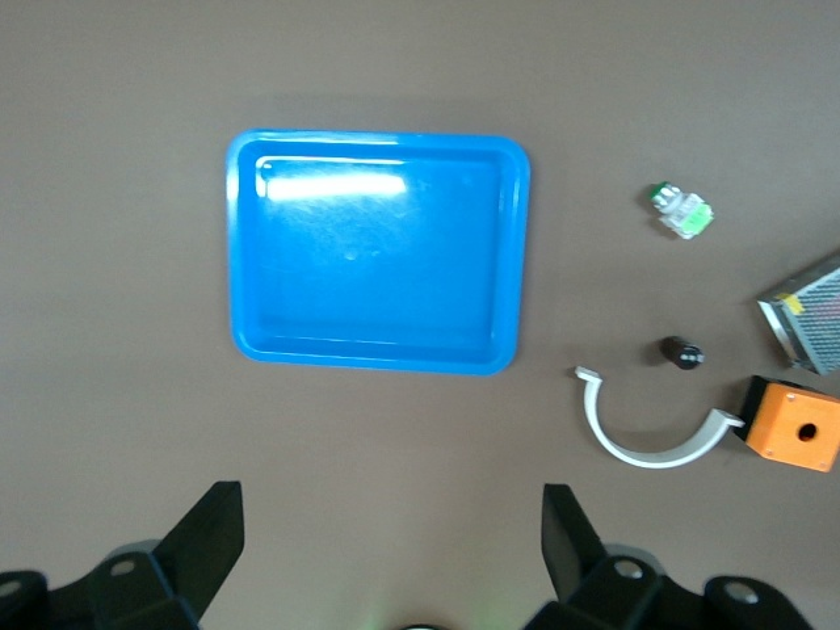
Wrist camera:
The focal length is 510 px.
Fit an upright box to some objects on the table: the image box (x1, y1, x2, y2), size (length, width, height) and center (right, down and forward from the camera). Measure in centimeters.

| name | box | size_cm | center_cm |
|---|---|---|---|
| black knob | [660, 336, 705, 370] | [3.2, 2.8, 4.7] | [29.2, 4.1, 56.8] |
| white curved plastic handle | [575, 366, 744, 469] | [19.8, 9.3, 1.7] | [27.4, 13.7, 60.3] |
| blue plastic tray | [227, 130, 529, 375] | [33.0, 26.1, 2.7] | [-5.1, -7.0, 58.4] |

